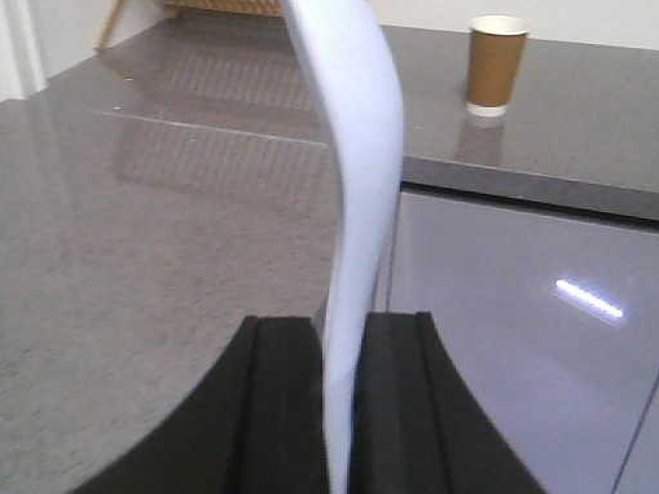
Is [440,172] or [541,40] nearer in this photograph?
[440,172]

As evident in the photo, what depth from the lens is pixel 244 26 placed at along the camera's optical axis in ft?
4.38

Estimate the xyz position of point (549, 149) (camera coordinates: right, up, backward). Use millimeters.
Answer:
(299, 133, -863)

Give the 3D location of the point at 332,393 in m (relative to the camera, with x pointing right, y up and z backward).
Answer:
(0.000, -0.023, -0.104)

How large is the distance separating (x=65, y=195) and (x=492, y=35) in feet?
1.95

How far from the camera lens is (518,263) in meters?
0.88

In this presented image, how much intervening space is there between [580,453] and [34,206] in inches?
34.09

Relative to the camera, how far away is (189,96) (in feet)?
3.34

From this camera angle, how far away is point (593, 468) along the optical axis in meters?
1.04

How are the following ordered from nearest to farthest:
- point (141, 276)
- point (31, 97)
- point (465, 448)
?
point (465, 448) < point (141, 276) < point (31, 97)

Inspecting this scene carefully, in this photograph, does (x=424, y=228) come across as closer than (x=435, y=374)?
No

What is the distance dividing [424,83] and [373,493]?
103.0cm

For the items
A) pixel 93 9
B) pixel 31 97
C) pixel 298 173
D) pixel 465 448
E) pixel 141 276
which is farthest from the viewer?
pixel 93 9

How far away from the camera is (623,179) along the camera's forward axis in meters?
0.80

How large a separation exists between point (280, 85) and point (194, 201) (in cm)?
38.4

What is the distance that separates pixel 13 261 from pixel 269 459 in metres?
0.65

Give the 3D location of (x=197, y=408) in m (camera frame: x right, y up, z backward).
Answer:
(-0.018, -0.022, -0.090)

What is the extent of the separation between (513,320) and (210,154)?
1.606 ft

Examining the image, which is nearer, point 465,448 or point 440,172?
point 465,448

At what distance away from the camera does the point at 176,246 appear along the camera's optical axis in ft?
2.25

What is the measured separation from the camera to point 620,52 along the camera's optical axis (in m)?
1.19

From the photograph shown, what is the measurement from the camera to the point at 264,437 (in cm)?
9.0

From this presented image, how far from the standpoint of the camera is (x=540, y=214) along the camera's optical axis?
2.752 ft
